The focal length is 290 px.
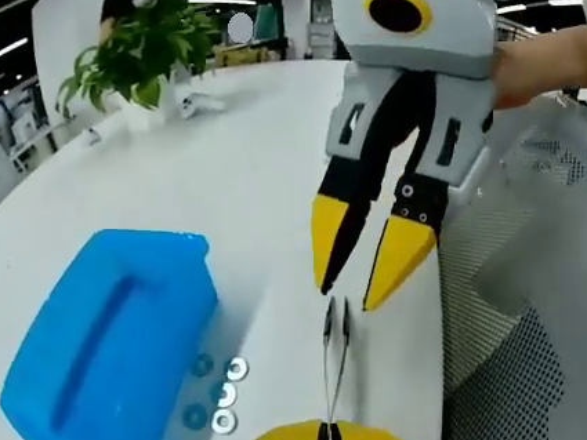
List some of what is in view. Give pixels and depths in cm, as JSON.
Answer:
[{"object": "tweezers", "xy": [344, 330], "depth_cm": 18.1}]

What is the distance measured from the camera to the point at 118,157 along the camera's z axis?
521 mm

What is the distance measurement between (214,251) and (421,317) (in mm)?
181

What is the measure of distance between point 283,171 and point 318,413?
0.923ft

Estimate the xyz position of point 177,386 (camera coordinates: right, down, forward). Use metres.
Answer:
(-0.077, 0.099, 0.151)

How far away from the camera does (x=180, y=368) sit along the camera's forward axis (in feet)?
0.514

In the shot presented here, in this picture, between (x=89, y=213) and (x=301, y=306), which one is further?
(x=89, y=213)

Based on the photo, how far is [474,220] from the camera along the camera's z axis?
241 millimetres

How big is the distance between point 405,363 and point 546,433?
4.26 inches

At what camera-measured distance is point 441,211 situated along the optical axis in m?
0.122

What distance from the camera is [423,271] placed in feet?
0.705

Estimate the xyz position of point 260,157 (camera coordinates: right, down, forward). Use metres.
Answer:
(-0.047, -0.088, 0.403)

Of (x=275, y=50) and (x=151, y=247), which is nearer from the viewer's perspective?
(x=151, y=247)

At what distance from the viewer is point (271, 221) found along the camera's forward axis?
282mm

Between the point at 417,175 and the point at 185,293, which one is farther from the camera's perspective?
the point at 185,293

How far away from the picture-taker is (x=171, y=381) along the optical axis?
0.147 meters

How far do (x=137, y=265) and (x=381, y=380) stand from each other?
8.36 inches

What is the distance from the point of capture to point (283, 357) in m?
0.169
